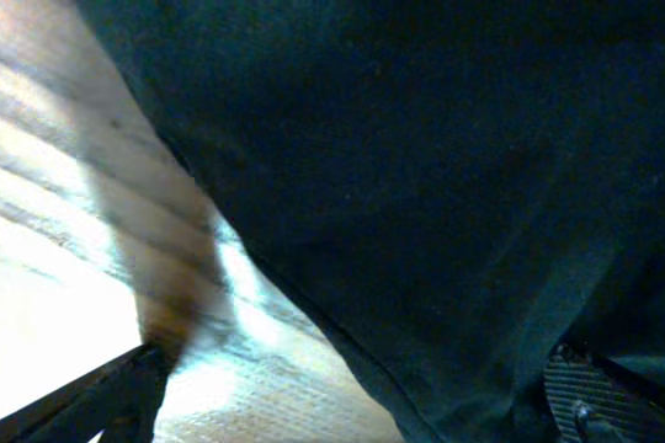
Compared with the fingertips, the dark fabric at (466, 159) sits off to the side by 2.1 cm right.
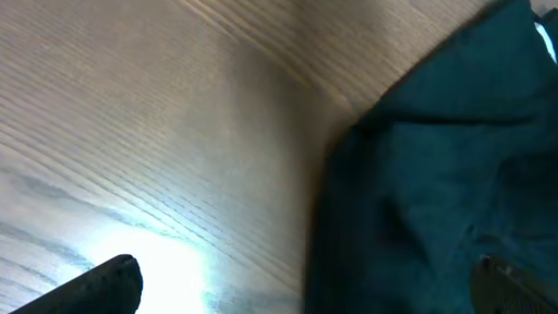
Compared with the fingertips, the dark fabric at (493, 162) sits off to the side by 21.3 cm right.
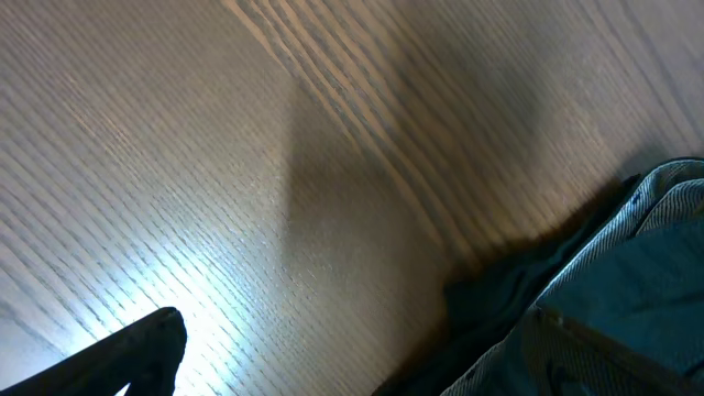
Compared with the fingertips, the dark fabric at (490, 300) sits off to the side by 8.7 cm right.
